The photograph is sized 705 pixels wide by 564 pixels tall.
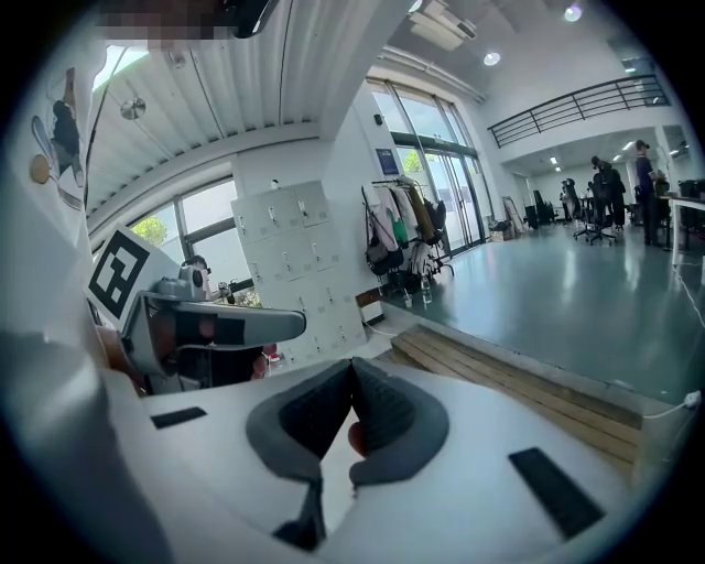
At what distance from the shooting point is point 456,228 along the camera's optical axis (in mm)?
3408

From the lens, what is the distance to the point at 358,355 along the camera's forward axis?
5.552 feet

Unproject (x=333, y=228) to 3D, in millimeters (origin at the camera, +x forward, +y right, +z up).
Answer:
(1632, -189, 507)

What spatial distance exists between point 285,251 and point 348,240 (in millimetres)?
906

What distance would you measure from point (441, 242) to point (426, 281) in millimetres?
1928

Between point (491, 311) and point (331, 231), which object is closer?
point (491, 311)

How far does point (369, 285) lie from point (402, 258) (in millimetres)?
591

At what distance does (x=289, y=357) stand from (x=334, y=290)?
33.66 inches

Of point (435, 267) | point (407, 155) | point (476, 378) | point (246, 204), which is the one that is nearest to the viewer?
point (476, 378)

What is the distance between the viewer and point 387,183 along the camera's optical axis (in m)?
2.044

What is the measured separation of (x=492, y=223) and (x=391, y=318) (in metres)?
4.348

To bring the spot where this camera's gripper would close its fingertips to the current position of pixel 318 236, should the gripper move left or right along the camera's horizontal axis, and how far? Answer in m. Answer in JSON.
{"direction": "left", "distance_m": 0.318}

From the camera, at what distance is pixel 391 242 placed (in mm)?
1996

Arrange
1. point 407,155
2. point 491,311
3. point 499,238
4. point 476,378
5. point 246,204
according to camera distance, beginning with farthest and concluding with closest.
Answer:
point 499,238 > point 407,155 > point 246,204 > point 491,311 > point 476,378

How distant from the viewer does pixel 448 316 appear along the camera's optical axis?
1346 millimetres

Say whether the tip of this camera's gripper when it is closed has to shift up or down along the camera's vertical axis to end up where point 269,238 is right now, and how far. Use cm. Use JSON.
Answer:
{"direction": "up", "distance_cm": 42.7}

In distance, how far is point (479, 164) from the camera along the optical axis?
3.728 m

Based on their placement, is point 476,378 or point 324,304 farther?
point 324,304

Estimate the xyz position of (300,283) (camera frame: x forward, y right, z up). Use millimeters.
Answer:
(1565, -501, -49)

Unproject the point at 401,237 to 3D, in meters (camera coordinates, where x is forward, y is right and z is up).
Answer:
(1.943, 0.604, 0.503)

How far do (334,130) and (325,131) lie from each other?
118 millimetres

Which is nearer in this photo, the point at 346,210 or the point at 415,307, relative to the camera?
the point at 415,307

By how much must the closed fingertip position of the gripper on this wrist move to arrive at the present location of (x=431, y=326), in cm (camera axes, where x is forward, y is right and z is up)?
(129.1, 73.0, -38.5)

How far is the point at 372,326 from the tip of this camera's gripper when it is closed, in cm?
220.3

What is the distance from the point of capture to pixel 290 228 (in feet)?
4.888

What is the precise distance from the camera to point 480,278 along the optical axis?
184.7 cm

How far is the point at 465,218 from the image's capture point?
11.475ft
